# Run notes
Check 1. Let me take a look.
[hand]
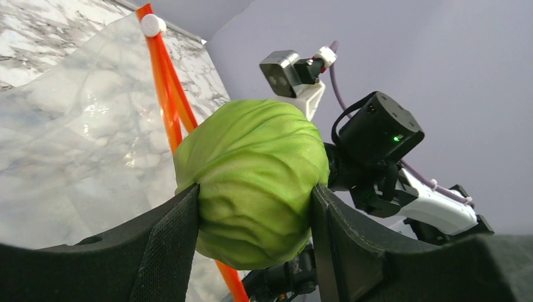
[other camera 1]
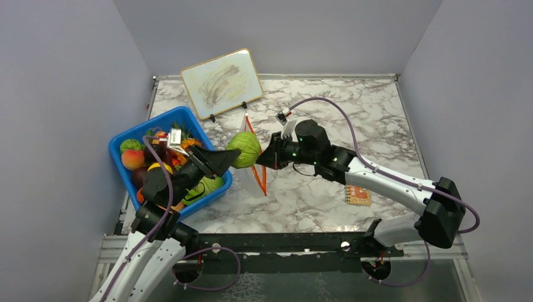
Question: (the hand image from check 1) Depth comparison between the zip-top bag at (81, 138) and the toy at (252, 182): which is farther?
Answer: Looks like the zip-top bag.

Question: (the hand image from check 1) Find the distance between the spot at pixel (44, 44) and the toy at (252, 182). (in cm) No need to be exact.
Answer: Somewhere around 52 cm.

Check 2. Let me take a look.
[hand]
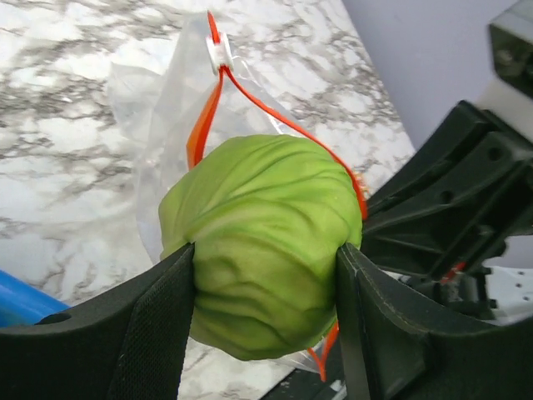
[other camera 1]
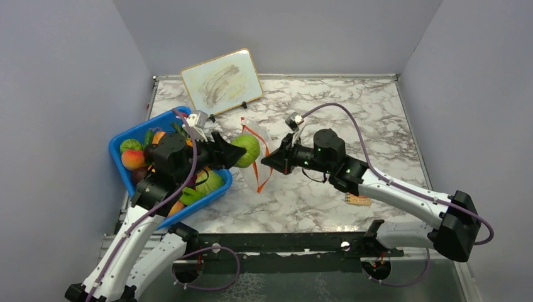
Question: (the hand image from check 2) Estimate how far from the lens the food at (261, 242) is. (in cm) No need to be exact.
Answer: Around 12 cm.

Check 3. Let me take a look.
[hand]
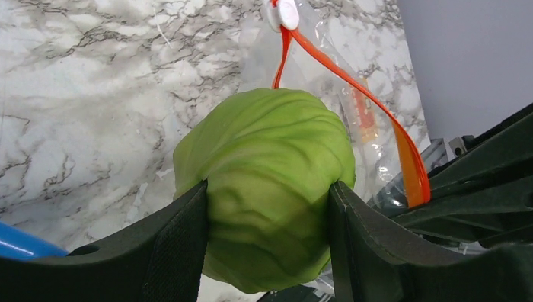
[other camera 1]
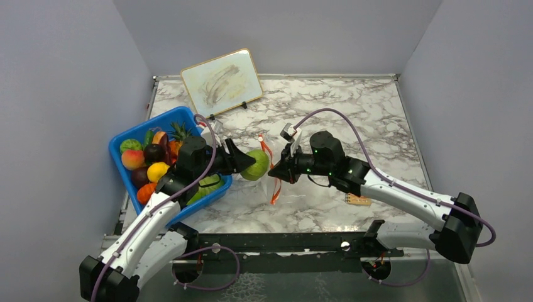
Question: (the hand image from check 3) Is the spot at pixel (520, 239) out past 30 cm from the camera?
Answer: No.

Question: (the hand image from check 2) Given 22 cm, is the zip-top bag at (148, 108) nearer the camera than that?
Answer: No.

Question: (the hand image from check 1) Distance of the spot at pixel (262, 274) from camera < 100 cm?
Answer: Yes.

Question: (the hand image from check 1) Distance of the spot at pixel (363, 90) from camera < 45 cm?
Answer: No.

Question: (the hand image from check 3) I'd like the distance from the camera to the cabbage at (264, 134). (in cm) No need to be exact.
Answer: 14 cm, roughly.

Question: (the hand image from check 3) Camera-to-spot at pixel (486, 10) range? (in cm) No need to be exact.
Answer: It's 61 cm away.

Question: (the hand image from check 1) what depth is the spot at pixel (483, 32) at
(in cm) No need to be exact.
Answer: That's 67 cm.

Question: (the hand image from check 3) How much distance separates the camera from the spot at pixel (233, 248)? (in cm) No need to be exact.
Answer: Maybe 13 cm.

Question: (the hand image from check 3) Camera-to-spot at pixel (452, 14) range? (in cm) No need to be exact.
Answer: Somewhere near 66 cm.

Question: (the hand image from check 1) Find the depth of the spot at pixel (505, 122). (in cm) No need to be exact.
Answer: It's roughly 66 cm from the lens.

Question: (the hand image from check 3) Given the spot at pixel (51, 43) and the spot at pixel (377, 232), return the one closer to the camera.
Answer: the spot at pixel (377, 232)

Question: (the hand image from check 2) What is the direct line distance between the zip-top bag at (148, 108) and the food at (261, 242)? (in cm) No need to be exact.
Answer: ~38 cm

